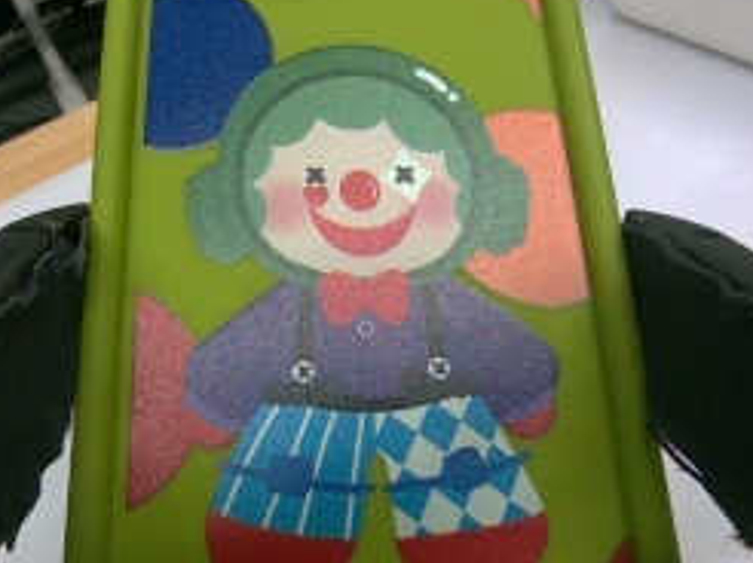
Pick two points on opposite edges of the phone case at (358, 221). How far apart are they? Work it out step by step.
Physical span ~ 6.9 cm
Endpoints: (92, 220), (615, 223)
Apparent span = sqrt((615 - 92)**2 + (223 - 220)**2) = 523 px
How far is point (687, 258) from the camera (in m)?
0.08
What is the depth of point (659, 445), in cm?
8.4
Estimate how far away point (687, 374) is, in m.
0.08
